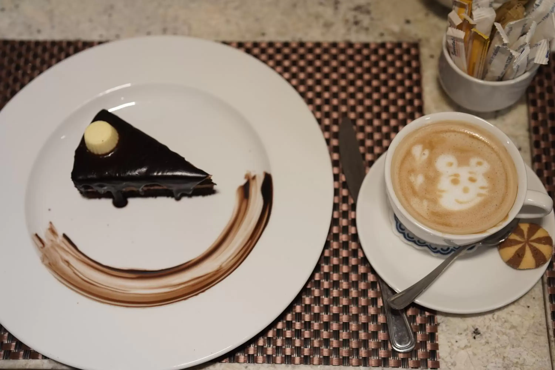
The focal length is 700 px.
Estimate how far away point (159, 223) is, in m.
0.612
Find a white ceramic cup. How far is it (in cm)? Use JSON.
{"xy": [479, 87], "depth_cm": 60.0}
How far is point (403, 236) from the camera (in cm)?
58.1
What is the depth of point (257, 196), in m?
0.613
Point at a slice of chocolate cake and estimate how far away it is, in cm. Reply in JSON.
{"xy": [131, 164], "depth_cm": 62.3}
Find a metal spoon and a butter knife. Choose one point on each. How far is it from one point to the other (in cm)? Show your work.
Metal spoon: pixel (443, 266), depth ≈ 56.6 cm
Butter knife: pixel (354, 184), depth ≈ 61.8 cm
Gap in the image plane ≈ 9.4 cm
Depth gap = 61.8 − 56.6 = 5.2 cm
Distance = √(gap in the image plane² + depth gap²) = √(9.4² + 5.2²) = 10.7 cm
